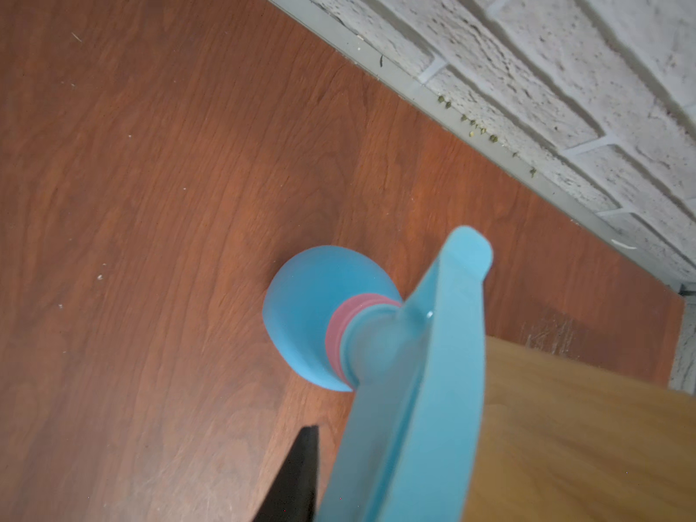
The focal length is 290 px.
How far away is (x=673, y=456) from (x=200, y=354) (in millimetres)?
245

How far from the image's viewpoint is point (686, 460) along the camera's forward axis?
0.083m

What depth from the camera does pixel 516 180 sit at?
1.080 ft

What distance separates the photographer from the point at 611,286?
0.396m

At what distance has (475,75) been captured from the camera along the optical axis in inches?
10.50

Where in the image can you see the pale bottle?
(315,316)

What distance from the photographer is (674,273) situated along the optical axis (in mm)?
460

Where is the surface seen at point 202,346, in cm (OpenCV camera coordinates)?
(-10.8, 5.9, 21.7)

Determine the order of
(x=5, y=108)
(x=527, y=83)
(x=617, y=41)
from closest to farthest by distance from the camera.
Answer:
(x=5, y=108) → (x=617, y=41) → (x=527, y=83)

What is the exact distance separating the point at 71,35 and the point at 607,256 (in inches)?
22.62

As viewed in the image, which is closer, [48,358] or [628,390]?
[628,390]

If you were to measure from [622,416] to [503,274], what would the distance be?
241 millimetres

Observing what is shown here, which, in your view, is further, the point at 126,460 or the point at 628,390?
the point at 126,460

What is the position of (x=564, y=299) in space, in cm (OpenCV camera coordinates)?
(26.9, 4.6, 36.0)

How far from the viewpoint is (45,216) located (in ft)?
0.607

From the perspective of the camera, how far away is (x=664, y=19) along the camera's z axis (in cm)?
18.5

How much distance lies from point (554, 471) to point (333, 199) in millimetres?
212

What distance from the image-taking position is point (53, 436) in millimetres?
186
